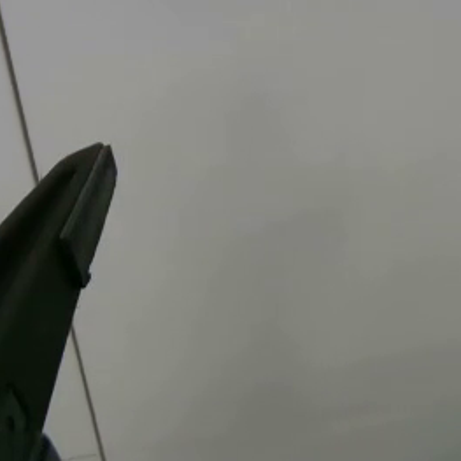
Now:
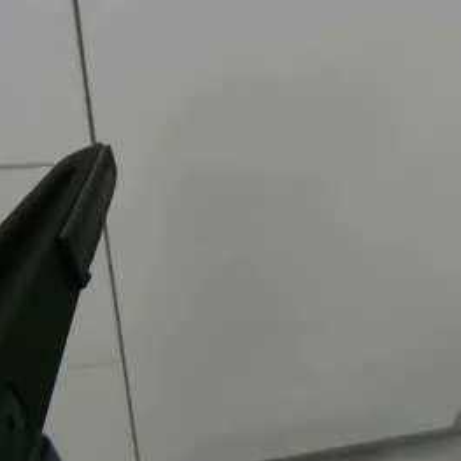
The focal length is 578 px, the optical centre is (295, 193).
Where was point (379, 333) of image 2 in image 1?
[394, 406]
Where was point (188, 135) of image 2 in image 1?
[162, 213]
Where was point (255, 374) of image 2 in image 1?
[253, 457]
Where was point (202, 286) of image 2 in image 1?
[188, 373]
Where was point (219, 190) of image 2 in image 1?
[204, 271]
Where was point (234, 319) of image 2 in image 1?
[227, 404]
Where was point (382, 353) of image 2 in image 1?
[398, 425]
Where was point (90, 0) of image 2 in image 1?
[27, 62]
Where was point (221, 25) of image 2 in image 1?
[198, 85]
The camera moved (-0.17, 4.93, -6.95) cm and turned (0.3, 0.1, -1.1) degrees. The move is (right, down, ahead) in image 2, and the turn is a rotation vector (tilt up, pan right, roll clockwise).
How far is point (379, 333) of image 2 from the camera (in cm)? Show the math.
In image 1: (394, 406)
Lens distortion: small
Corrected for the turn = (394, 406) rotated by (-0.3, -0.1, 1.1) degrees = (389, 411)
Shift in y = 411 - 333 = 78 px
Pixels from centre = 411 - 193 = 218 px
Depth = (focal length · move down - pixels from centre · move ahead) / shift = (578 · 4.93 - 218 · (-6.95)) / 78 = (2849.54 - (-1515.1)) / 78 = 4364.64 / 78 = 56.0 cm
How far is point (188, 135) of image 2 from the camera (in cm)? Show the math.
In image 1: (162, 213)
Lens distortion: small
Corrected for the turn = (162, 213) rotated by (-0.3, -0.1, 1.1) degrees = (161, 213)
Shift in y = 213 - 135 = 78 px
Pixels from centre = 213 - 193 = 20 px
Depth = (focal length · move down - pixels from centre · move ahead) / shift = (578 · 4.93 - 20 · (-6.95)) / 78 = (2849.54 - (-139)) / 78 = 2988.54 / 78 = 38.3 cm
